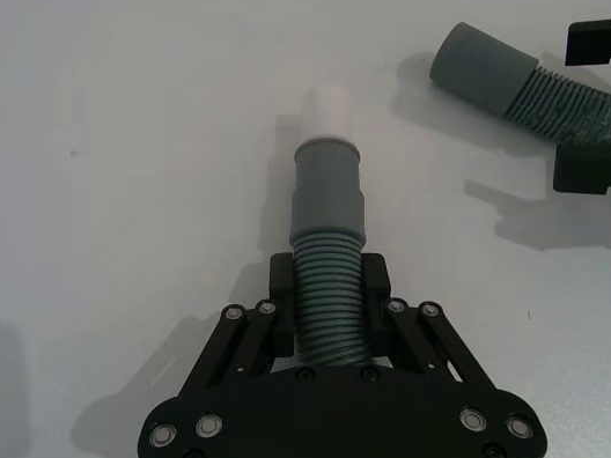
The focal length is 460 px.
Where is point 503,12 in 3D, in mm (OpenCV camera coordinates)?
(102, -111, 228)

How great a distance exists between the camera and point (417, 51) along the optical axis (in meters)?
0.201

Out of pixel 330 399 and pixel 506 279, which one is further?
pixel 506 279

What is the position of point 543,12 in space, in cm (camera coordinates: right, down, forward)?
(12.5, -11.4, 23.3)

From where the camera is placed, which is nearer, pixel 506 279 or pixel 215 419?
pixel 215 419

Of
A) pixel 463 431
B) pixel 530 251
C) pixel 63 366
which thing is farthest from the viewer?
pixel 530 251

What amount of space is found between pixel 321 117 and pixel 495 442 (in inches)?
4.44

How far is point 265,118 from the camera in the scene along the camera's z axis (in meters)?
0.168

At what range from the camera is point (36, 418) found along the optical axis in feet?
0.376

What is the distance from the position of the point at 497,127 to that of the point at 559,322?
0.082m

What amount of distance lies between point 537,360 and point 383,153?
0.088m

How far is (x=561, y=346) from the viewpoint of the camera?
0.492 ft

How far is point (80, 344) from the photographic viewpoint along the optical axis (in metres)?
0.124

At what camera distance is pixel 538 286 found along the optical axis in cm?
15.8

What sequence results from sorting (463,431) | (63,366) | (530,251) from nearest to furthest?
(463,431), (63,366), (530,251)

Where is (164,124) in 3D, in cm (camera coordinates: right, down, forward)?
(-4.9, -3.7, 15.9)

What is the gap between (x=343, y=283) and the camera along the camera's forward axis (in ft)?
0.462

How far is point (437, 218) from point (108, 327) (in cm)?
11.3

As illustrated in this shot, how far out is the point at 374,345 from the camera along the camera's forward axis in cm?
13.3

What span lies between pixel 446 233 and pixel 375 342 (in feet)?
0.170

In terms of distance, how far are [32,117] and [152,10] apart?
0.066m

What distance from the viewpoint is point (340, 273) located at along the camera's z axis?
0.142 meters

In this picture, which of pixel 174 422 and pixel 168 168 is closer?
pixel 174 422
